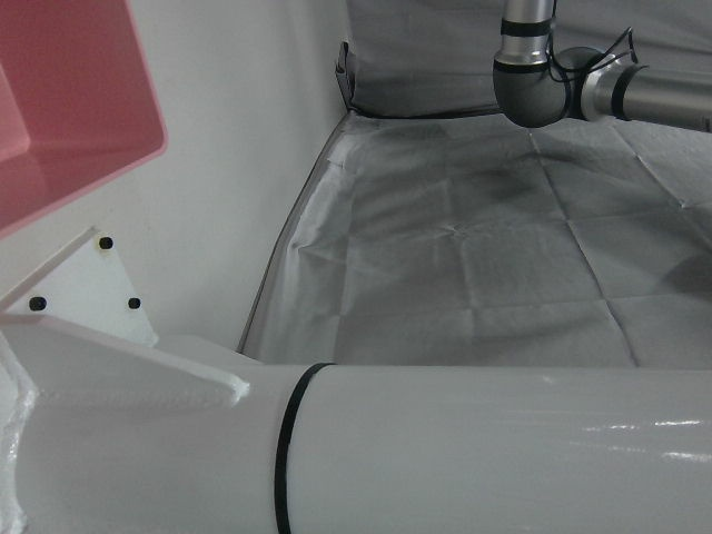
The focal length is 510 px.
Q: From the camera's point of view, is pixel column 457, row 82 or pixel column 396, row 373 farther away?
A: Pixel column 457, row 82
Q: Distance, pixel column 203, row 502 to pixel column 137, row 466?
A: Around 4.7 cm
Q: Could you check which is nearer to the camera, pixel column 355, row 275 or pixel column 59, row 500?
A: Pixel column 59, row 500
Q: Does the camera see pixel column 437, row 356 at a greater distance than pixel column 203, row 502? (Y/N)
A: Y
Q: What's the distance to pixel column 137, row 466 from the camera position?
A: Around 30.6 cm
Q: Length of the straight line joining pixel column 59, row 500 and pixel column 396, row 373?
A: Around 22.3 cm
